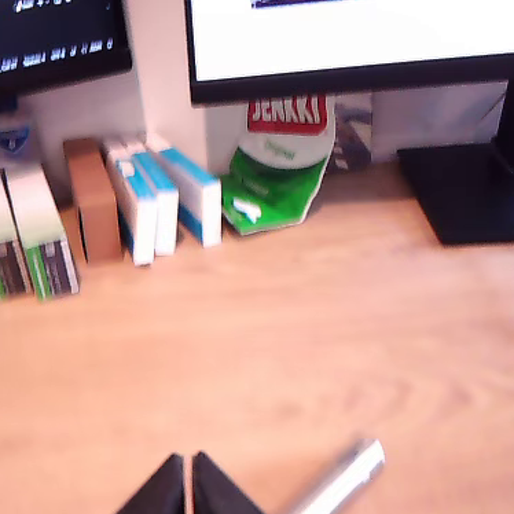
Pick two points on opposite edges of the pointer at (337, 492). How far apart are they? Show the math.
True size ≈ 1.6 cm
Edges: (322, 477), (347, 502)
Apparent size = √((347 − 322)² + (502 − 477)²) = 35 px
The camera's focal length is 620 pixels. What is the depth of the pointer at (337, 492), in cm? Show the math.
Depth = focal length × true size / apparent size = 620 × 1.6 / 35 = 28.3 cm
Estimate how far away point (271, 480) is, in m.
0.304
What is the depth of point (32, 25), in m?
0.445
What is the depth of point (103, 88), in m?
0.553
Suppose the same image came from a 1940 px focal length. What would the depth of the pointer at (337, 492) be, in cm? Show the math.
Depth = focal length × true size / apparent size = 1940 × 1.6 / 35 = 88.7 cm
